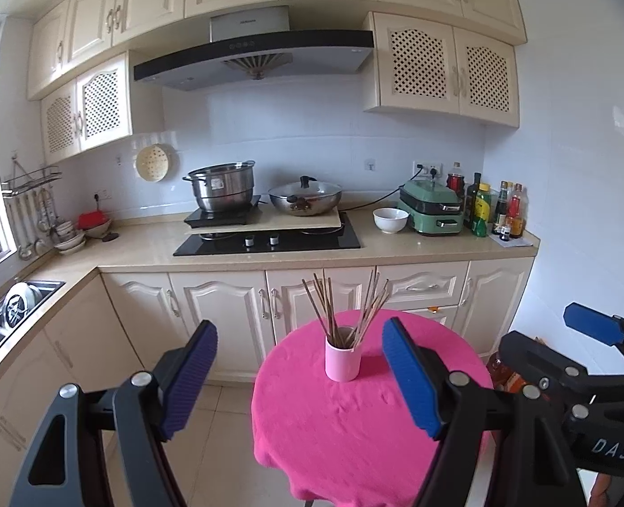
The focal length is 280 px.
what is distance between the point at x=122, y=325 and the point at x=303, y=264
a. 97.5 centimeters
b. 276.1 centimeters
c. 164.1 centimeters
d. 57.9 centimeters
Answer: a
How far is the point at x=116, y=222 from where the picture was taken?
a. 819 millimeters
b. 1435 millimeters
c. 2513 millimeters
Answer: b
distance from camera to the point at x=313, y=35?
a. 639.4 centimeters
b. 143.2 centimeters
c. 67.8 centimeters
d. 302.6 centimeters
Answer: c
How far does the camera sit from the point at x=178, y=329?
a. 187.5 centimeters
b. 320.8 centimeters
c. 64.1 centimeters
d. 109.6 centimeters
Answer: d
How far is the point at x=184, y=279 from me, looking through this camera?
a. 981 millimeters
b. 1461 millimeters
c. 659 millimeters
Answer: a
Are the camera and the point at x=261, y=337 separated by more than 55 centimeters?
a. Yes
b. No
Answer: a
